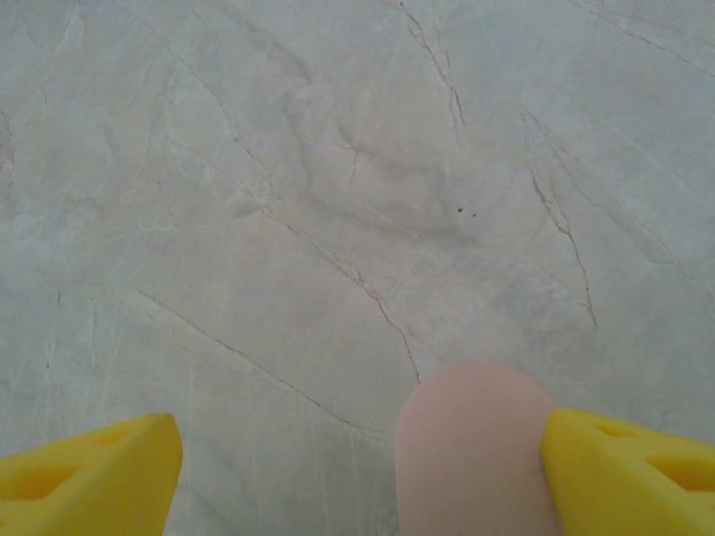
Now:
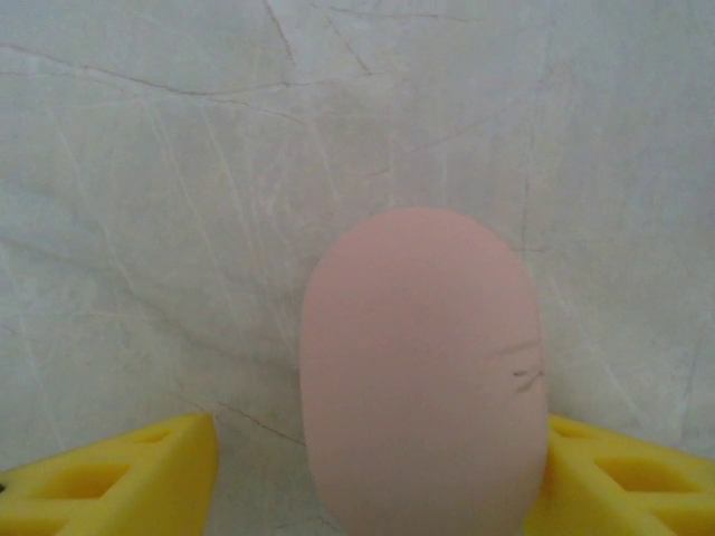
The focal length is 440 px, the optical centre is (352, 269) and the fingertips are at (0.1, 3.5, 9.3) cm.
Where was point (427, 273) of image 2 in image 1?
out of view
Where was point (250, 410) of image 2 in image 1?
out of view
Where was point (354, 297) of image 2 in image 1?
out of view
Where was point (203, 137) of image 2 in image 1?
[347, 459]
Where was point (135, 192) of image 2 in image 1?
[288, 486]
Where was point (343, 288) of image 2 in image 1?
out of view
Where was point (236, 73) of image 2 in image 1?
[382, 416]
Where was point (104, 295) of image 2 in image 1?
out of view
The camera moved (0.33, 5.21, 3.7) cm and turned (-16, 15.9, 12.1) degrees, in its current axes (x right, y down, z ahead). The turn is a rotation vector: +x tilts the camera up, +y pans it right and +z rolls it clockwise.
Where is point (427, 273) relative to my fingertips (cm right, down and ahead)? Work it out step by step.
Same point in image 1: out of view, so can't triangulate
Depth by eye ≈ 7.3 cm
Right of the camera = (x − centre x) × depth / focal length = (427 − 352) × 7.3 / 440 = 1.2 cm
Down from the camera = (y − centre y) × depth / focal length = (273 − 269) × 7.3 / 440 = 0.1 cm
From the fingertips = (right, down, depth) − fingertips = (1.2, 0.1, 7.3) − (0.1, 3.5, 9.3) = (1.1, -3.4, -2.0) cm
Between the fingers? no
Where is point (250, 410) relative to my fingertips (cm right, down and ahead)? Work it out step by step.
Same point in image 1: out of view, so can't triangulate
Depth by eye ≈ 9.8 cm
Right of the camera = (x − centre x) × depth / focal length = (250 − 352) × 9.8 / 440 = -2.3 cm
Down from the camera = (y − centre y) × depth / focal length = (410 − 269) × 9.8 / 440 = 3.1 cm
From the fingertips = (right, down, depth) − fingertips = (-2.3, 3.1, 9.8) − (0.1, 3.5, 9.3) = (-2.4, -0.4, 0.5) cm
Between the fingers? maybe
